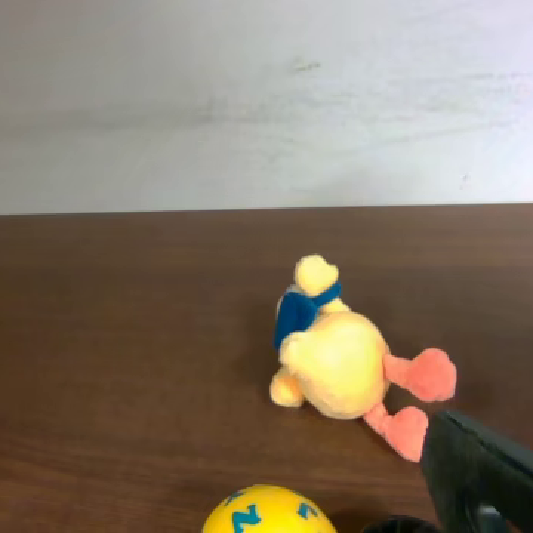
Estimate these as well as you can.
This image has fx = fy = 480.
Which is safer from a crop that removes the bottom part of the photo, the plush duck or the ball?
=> the plush duck
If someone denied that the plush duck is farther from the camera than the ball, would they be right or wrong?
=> wrong
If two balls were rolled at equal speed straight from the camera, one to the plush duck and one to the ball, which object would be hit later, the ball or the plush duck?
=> the plush duck
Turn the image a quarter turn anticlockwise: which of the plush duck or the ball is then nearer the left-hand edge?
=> the plush duck
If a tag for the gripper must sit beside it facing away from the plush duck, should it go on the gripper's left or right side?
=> left
